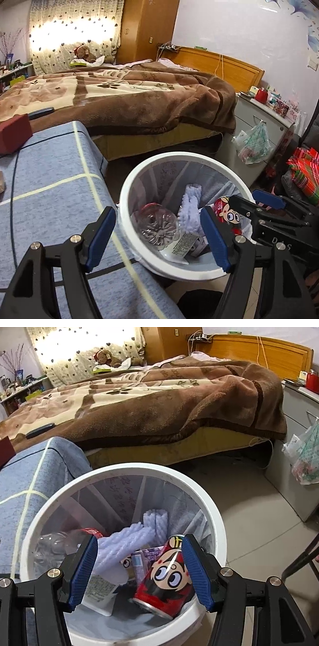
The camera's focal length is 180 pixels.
How far into the scene is the labelled cup at pixel (99, 594), counting from the camera? Report lengths in cm.
Approx. 17.9 cm

How far off is the red can at pixel (165, 585) from whoever took this picture? Report lengths in cm.
Approx. 14.5 cm

How far off is the bin at pixel (112, 645) from the red can at pixel (165, 585)? Report lengths in cm.
Approx. 7.4 cm

Point (218, 352) vs point (81, 550): how much deeper into the scene is the first? Report lengths in cm.
Approx. 116.6 cm

In this picture, how far from the camera is point (66, 480)? Report lengths in cm.
Approx. 36.3 cm

